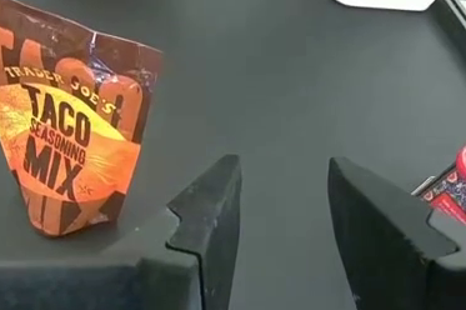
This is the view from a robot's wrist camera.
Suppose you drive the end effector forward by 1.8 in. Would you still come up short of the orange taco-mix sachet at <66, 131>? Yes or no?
yes
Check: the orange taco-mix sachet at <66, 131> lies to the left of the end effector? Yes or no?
yes
